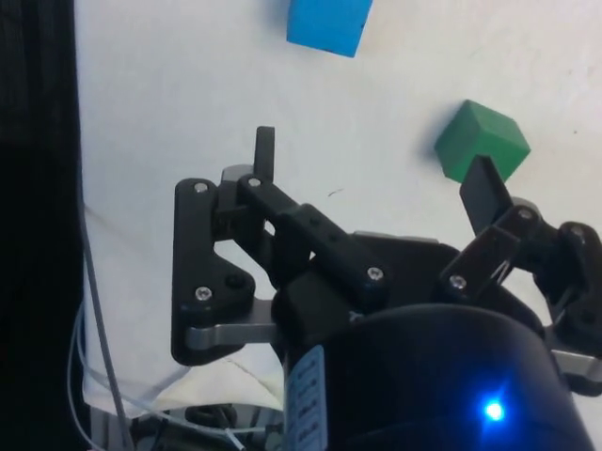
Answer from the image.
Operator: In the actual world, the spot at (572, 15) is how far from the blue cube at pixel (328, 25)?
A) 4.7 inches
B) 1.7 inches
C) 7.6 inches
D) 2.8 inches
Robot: C) 7.6 inches
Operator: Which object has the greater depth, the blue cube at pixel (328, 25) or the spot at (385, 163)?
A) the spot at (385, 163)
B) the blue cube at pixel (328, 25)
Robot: A) the spot at (385, 163)
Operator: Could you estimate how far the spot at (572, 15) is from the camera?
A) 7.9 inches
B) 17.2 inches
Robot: B) 17.2 inches
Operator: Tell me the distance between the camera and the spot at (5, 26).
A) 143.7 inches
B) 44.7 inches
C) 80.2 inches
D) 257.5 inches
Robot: B) 44.7 inches
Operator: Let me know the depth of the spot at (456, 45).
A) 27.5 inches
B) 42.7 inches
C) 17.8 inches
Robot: C) 17.8 inches
